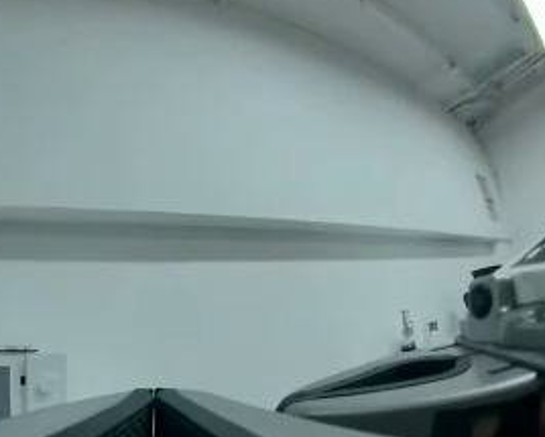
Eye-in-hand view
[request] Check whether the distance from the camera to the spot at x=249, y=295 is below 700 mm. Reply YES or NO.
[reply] NO
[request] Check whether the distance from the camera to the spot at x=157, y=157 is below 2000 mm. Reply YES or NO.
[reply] YES
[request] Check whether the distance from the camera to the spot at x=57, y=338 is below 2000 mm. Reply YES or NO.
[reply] YES
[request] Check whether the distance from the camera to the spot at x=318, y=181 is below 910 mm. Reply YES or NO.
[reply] NO
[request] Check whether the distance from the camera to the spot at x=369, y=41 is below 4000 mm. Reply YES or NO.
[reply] YES
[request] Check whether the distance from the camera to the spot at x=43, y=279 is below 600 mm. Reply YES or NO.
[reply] NO
